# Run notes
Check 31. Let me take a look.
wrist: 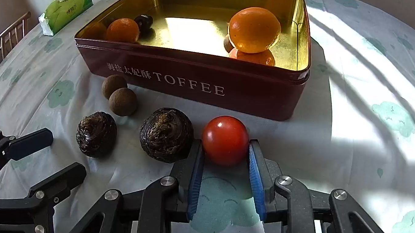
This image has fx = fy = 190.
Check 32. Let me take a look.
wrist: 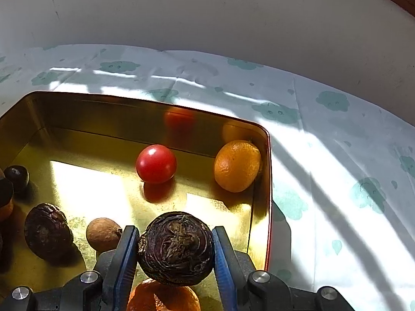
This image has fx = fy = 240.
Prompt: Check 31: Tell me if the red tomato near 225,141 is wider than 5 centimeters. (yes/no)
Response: no

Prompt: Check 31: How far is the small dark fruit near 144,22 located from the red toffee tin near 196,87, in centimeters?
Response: 14.5

